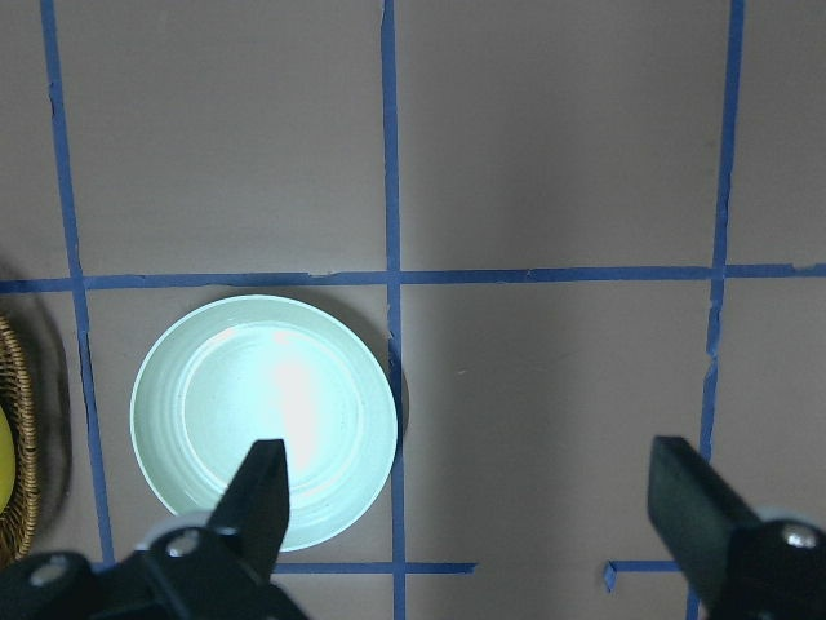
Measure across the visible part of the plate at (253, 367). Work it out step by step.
Actual size ≈ 19.7 cm
Opposite edges: (137, 374), (392, 459)
Size in the image = sqrt((392 - 137)^2 + (459 - 374)^2) = 269 px
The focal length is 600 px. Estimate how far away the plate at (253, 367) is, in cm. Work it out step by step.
Distance from the camera = focal length * actual size / size in the image = 600 * 19.7 / 269 = 43.9 cm
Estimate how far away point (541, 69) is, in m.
0.42
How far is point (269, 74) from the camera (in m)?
0.42
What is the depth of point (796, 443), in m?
0.47
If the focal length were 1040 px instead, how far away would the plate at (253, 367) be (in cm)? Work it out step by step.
Distance from the camera = focal length * actual size / size in the image = 1040 * 19.7 / 269 = 76.2 cm
